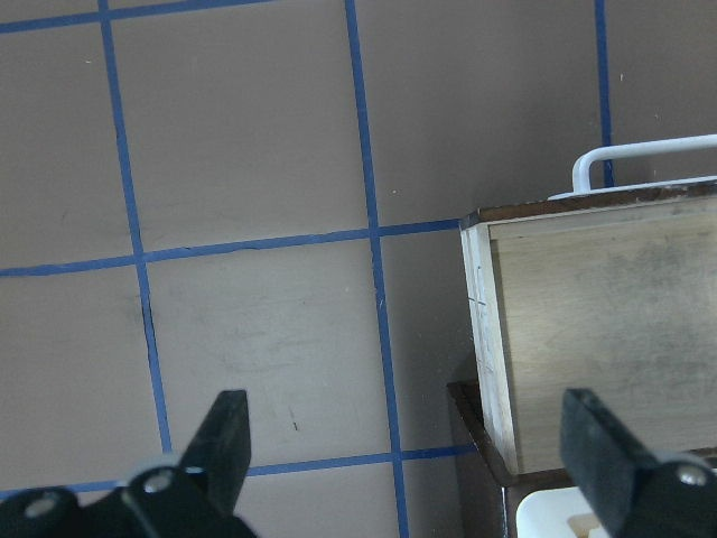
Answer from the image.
Does the end effector need a leftward or rightward shift to align with the handle? -> right
How far should I advance the hand so its fingertips are level with the handle, in inches? -> 9.3
For the tool to point directly at the handle, does it move up or down in the camera picture? -> up
